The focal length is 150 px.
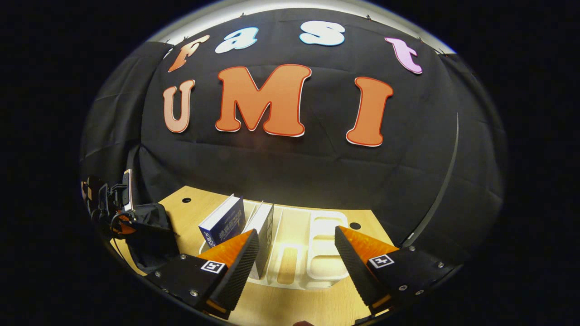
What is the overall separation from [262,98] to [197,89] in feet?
1.052

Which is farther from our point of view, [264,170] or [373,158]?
[264,170]

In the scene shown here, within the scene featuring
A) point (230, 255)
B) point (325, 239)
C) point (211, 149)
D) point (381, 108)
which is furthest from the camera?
point (211, 149)

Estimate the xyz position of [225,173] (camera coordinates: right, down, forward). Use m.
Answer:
(-0.301, 0.029, 0.636)

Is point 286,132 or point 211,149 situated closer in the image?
point 286,132

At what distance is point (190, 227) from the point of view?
1.440 feet

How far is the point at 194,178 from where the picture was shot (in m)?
0.695

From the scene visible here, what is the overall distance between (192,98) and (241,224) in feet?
1.998

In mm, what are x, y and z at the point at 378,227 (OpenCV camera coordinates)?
(394, 303, 522)

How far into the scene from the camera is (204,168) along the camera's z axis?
643 millimetres

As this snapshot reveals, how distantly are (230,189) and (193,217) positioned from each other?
251mm

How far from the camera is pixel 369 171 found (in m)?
0.533

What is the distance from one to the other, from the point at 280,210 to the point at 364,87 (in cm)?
52.5

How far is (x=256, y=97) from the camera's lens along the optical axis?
44.2cm

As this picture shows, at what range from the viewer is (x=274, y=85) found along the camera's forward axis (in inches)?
16.36

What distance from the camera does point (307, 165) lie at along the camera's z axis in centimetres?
55.6

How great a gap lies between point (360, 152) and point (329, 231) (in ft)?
1.140

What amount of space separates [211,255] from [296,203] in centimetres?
60.3

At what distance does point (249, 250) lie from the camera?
0.353 feet

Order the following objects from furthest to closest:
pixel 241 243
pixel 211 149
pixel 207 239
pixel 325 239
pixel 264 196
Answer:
1. pixel 264 196
2. pixel 211 149
3. pixel 325 239
4. pixel 207 239
5. pixel 241 243

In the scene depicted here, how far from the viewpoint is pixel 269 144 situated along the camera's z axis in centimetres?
53.3

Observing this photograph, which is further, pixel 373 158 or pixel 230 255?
pixel 373 158

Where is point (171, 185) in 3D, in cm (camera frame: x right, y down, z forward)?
(-83.8, 14.6, 77.5)
